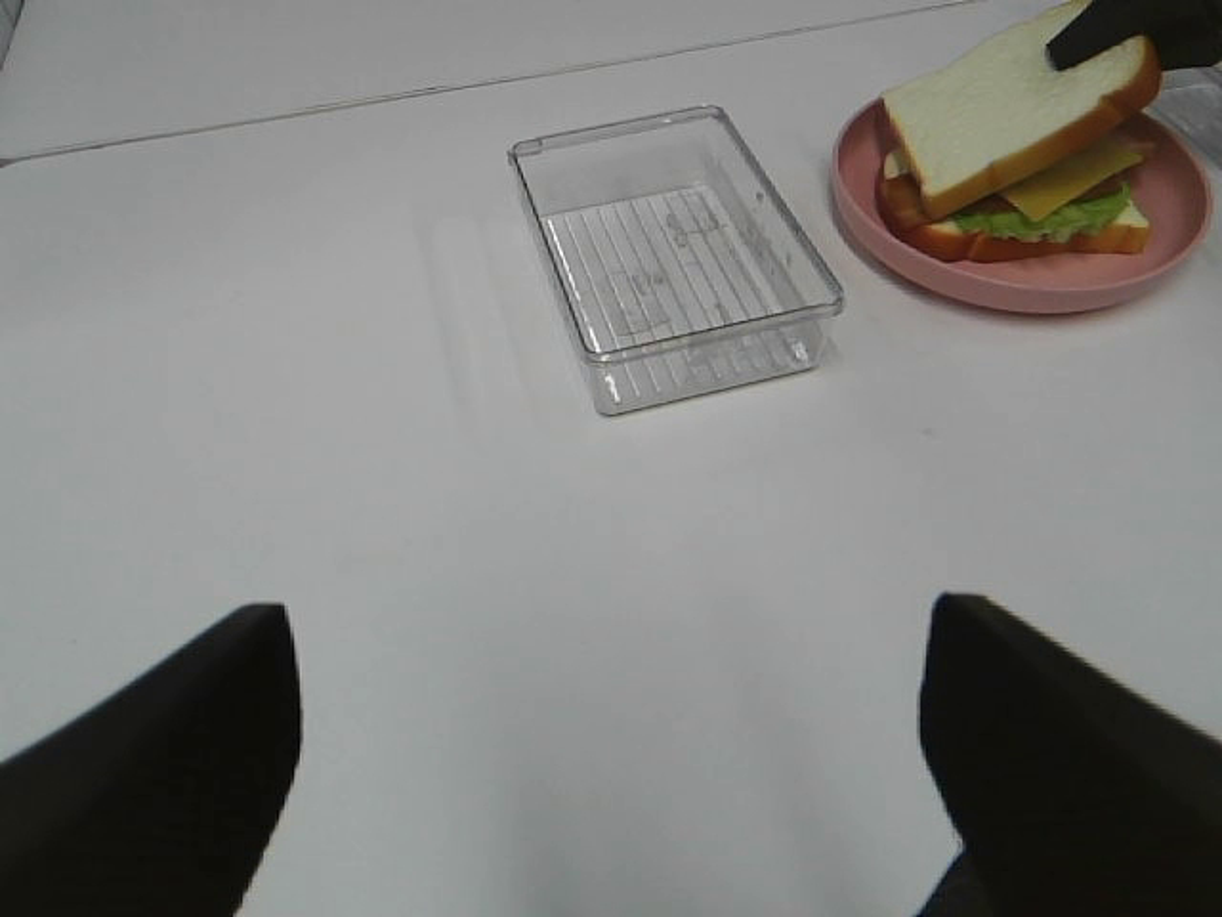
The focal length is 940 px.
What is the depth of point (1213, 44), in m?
0.470
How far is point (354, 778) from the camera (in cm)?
36.0
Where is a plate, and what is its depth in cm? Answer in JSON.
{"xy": [1072, 281], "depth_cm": 52.3}
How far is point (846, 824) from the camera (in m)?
0.342
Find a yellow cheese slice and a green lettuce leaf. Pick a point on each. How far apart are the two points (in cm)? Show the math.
Yellow cheese slice: pixel (1051, 190), depth ≈ 52.6 cm
Green lettuce leaf: pixel (1083, 218), depth ≈ 52.5 cm
Difference across the image ≈ 2.4 cm
Depth difference = 52.6 - 52.5 = 0.1 cm
Total distance = √(difference across the image² + depth difference²) = √(2.4² + 0.1²) = 2.4 cm
